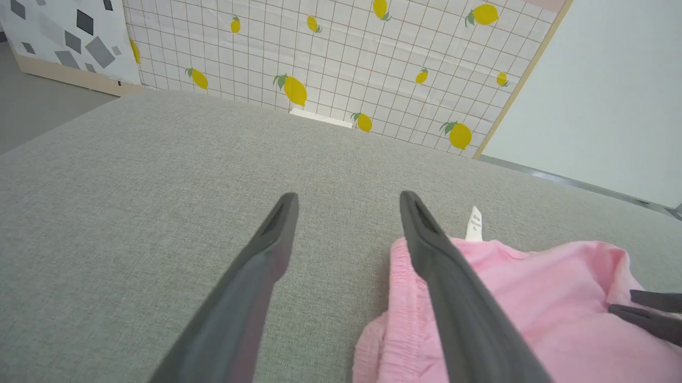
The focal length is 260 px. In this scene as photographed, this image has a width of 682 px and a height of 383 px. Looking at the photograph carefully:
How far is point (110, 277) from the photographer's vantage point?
168mm

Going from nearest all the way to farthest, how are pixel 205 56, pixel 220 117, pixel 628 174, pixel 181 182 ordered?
pixel 181 182, pixel 220 117, pixel 205 56, pixel 628 174

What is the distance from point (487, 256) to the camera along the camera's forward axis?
229mm

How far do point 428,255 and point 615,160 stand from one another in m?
1.504

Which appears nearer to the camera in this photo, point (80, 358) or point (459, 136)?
point (80, 358)

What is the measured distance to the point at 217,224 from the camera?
0.215 meters

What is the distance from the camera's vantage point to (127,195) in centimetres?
22.3

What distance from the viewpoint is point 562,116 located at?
978 mm

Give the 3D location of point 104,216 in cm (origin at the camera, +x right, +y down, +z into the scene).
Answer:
(-18.7, 2.8, 20.3)

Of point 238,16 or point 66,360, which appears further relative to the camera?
point 238,16

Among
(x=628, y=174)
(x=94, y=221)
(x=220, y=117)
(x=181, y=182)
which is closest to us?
(x=94, y=221)

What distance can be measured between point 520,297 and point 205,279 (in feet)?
0.788

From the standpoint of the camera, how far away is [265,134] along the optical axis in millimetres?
343

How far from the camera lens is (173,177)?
0.817 ft

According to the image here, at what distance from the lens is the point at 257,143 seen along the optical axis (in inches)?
12.67

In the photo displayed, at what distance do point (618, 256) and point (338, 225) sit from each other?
262 millimetres

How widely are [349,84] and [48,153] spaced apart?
742 mm

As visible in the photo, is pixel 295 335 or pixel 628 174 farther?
pixel 628 174

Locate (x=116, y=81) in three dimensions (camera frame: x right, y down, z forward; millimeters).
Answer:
(-828, -373, 952)

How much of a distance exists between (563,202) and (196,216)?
0.470 meters

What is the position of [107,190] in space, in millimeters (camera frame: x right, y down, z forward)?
(-203, 8, 225)

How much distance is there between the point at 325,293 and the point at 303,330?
0.094 ft

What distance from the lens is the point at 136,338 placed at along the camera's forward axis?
5.72 inches
